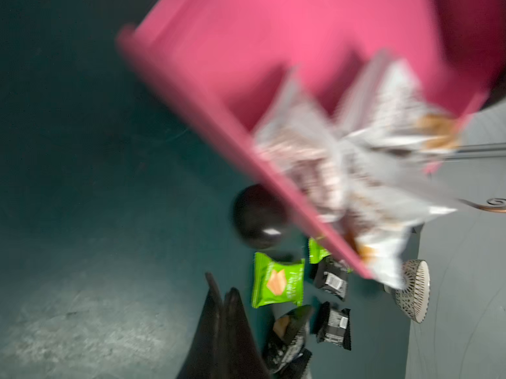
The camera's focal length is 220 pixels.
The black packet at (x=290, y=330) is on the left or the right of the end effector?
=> Right
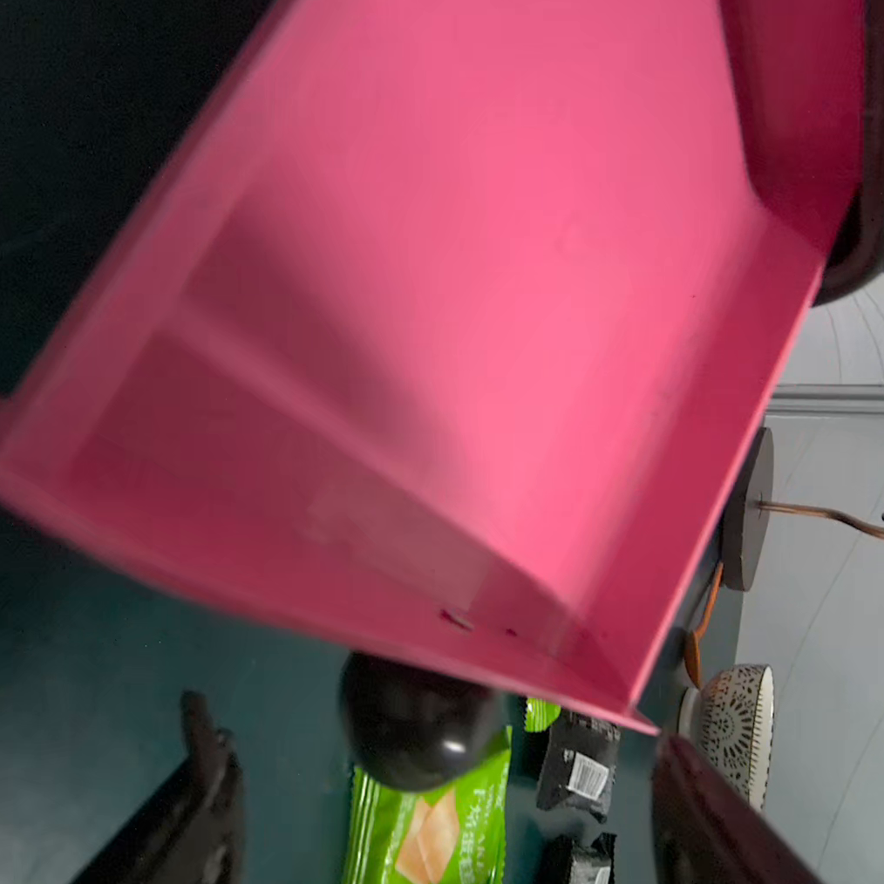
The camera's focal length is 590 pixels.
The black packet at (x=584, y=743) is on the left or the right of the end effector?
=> Right
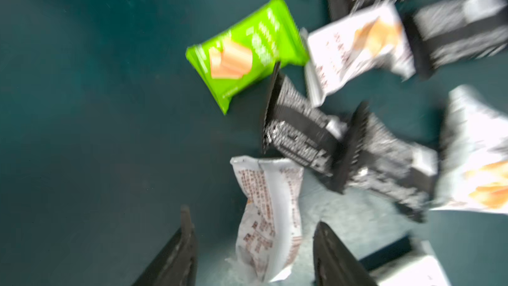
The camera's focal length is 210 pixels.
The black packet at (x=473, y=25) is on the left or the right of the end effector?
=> Right
